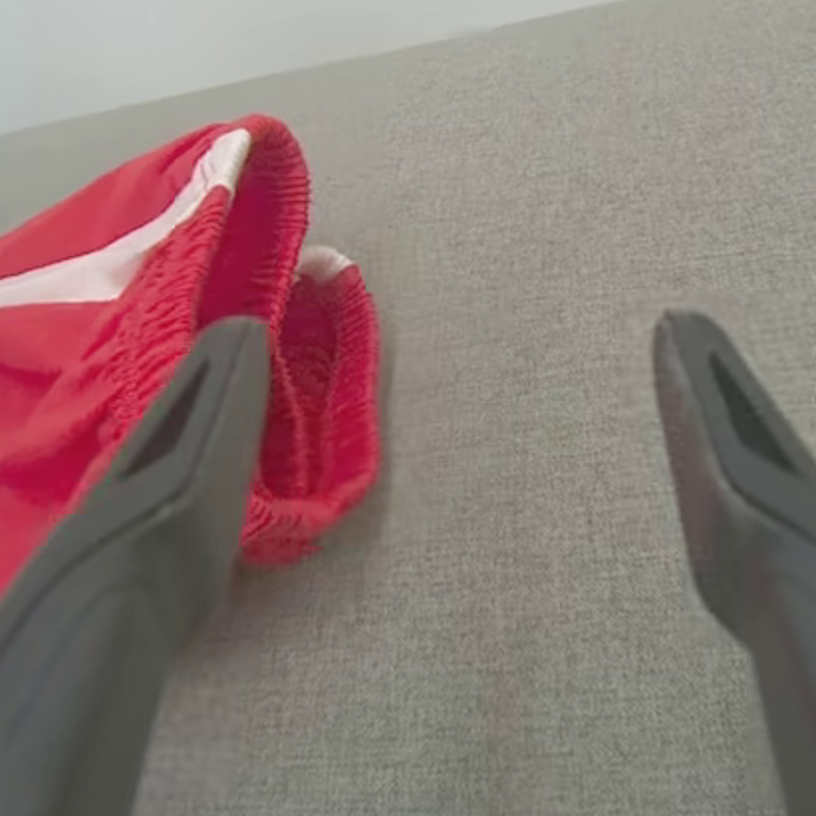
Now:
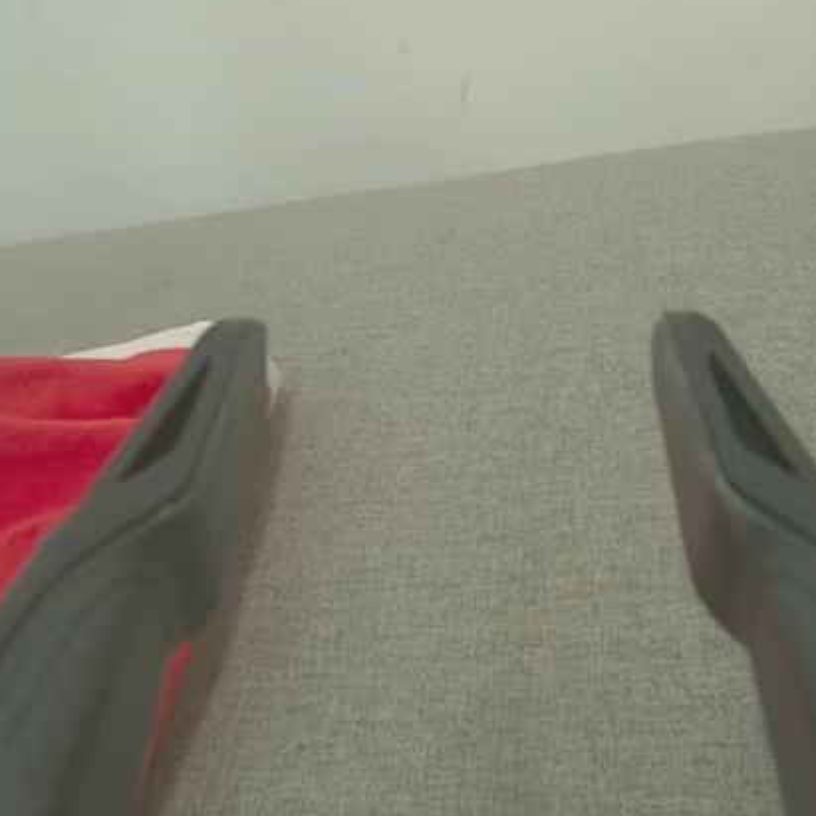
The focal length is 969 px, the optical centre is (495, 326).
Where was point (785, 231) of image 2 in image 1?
[766, 53]
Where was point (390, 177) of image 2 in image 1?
[367, 53]
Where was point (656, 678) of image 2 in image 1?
[648, 450]
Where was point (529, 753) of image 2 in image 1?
[528, 525]
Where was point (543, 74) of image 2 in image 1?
out of view
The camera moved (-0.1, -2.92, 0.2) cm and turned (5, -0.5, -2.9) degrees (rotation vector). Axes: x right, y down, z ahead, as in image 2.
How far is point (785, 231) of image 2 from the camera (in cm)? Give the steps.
In image 1: (766, 53)
Lens distortion: small
Without the rotation = (766, 53) rotated by (-5, 0.5, 2.9) degrees = (781, 156)
Parallax in y = 156 - 231 = -75 px
Pixels from centre = 156 - 326 = -170 px
Depth = (focal length * move down - pixels from centre * move ahead) / parallax = (969 * (-2.92) - (-170) * 0.2) / (-75) = (-2829.48 - (-34)) / (-75) = -2795.48 / (-75) = 37.3 cm
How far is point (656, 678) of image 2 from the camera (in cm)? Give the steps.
In image 1: (648, 450)
Lens distortion: small
Without the rotation = (648, 450) rotated by (-5, 0.5, 2.9) degrees = (650, 545)
Parallax in y = 545 - 678 = -133 px
Pixels from centre = 545 - 326 = 219 px
Depth = (focal length * move down - pixels from centre * move ahead) / parallax = (969 * (-2.92) - 219 * 0.2) / (-133) = (-2829.48 - 43.8) / (-133) = -2873.28 / (-133) = 21.6 cm
